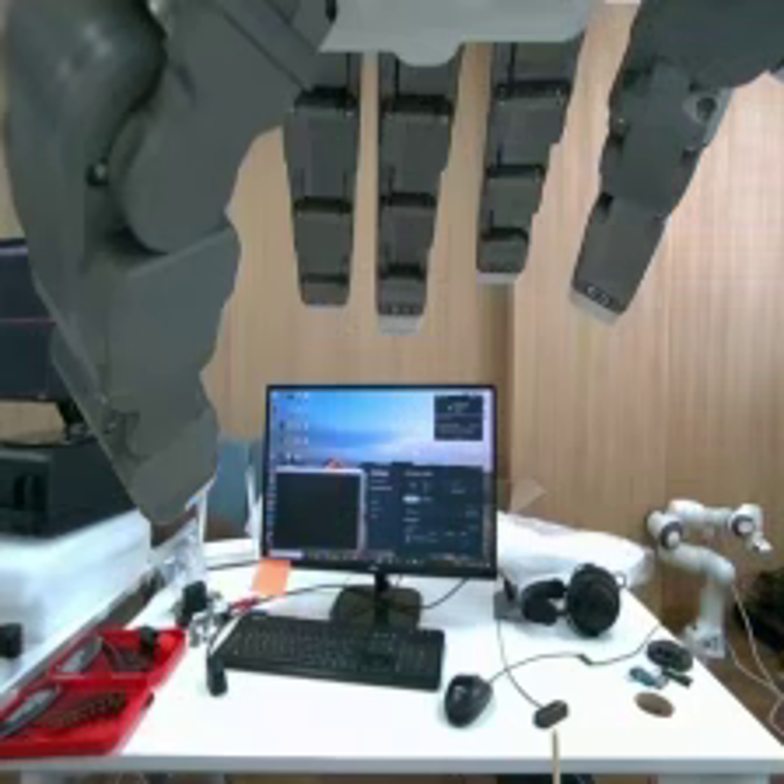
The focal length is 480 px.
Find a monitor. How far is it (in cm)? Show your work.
Pixel: (383, 484)
Edge pixels: (267, 500), (495, 500)
Size in the image = 495 − 267 = 228 px
Physical size ≈ 52.1 cm
Depth = focal length × physical size ÷ size in the image = 480 × 52.1 ÷ 228 = 109.7 cm
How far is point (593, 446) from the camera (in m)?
2.533
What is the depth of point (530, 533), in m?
1.149
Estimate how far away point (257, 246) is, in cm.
281.1
